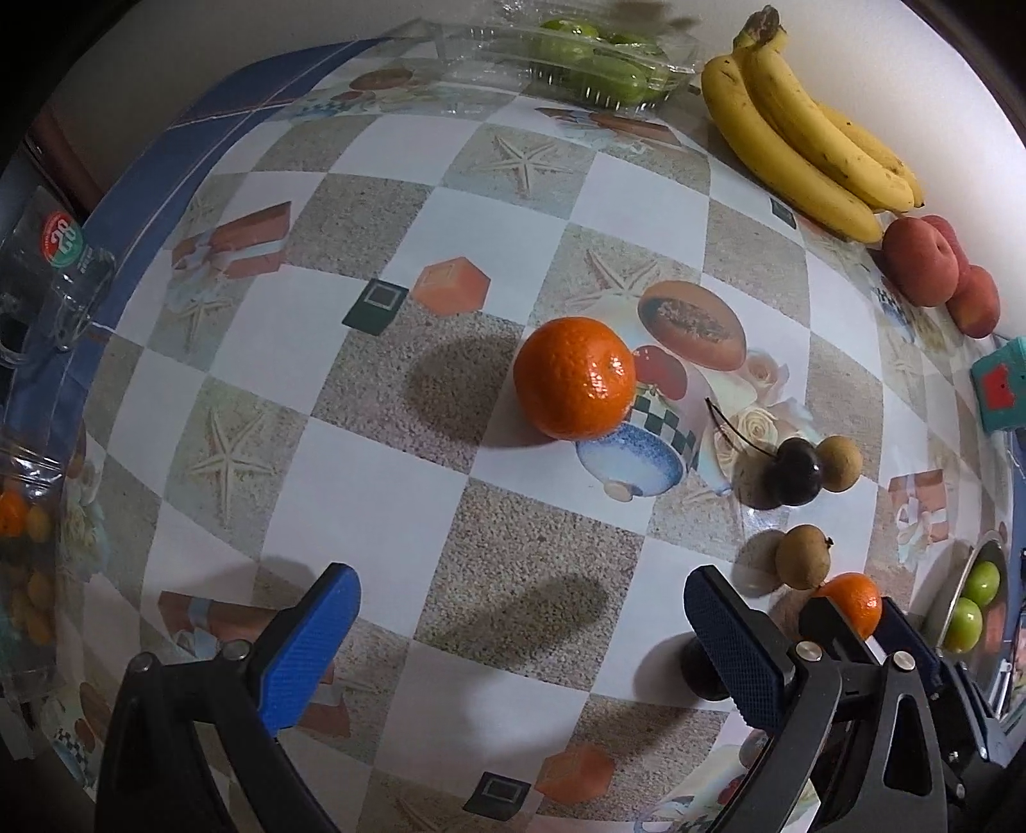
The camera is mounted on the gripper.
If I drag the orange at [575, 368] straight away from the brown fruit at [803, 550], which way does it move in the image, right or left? left
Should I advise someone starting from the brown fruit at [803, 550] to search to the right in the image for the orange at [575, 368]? no
